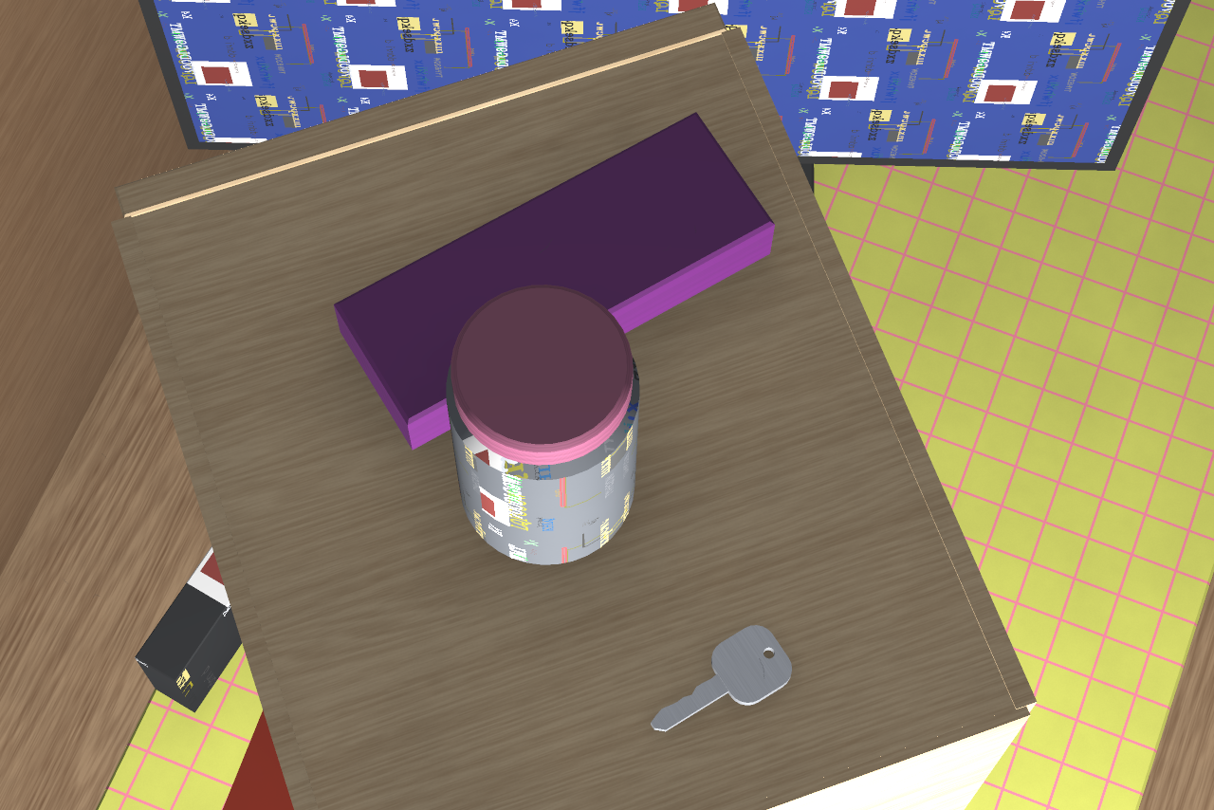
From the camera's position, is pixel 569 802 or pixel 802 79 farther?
pixel 802 79

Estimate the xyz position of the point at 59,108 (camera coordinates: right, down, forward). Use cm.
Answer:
(-44.2, -23.9, 187.5)

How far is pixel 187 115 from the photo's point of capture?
56.78 inches

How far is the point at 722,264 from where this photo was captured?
0.853m

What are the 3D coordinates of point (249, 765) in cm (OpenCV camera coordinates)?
(-21.6, 21.8, 140.6)

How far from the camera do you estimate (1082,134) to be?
143.8 centimetres

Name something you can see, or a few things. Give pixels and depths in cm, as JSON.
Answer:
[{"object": "box", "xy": [193, 638], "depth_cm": 136.2}, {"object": "key", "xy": [734, 675], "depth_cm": 80.8}]

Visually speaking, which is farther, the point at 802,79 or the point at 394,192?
the point at 802,79

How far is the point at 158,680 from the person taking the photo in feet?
4.542

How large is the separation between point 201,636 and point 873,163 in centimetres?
51.4

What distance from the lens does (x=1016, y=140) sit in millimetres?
1448

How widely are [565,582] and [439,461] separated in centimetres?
6.5

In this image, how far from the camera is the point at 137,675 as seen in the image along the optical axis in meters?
2.090

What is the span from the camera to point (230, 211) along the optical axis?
87.8cm

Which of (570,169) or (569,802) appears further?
(570,169)

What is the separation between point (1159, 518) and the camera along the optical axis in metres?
1.471

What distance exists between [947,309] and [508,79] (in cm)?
68.0

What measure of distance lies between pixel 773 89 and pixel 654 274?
581mm
